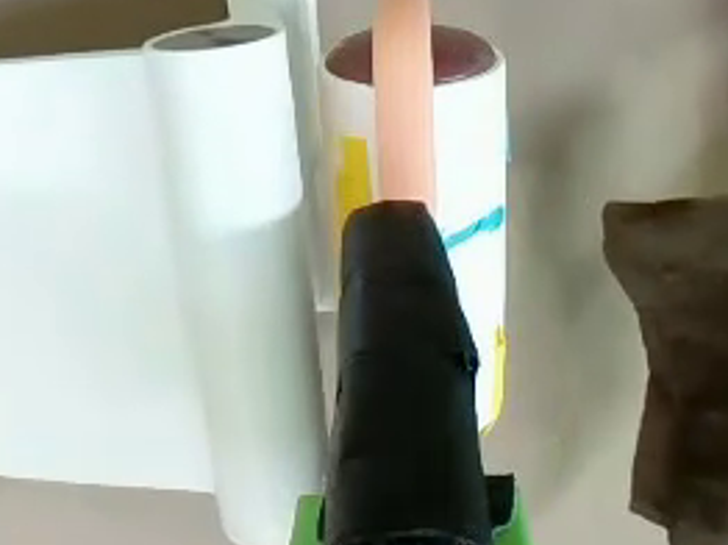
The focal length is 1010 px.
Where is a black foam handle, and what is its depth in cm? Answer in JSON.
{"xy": [407, 457], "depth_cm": 12.2}
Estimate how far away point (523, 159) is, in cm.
37.9
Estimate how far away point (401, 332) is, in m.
0.146
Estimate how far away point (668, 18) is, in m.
0.427
